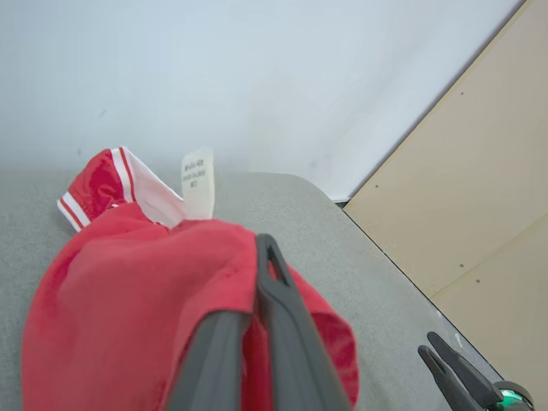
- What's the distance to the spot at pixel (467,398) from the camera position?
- Approximately 249 mm
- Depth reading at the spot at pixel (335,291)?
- Approximately 413 mm
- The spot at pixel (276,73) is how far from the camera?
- Approximately 643 mm
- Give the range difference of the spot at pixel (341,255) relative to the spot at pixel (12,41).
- Approximately 178 mm
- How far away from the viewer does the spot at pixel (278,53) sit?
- Approximately 606 mm
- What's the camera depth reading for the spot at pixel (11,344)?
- Approximately 171 mm
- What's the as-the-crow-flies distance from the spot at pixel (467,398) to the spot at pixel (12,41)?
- Approximately 619 mm
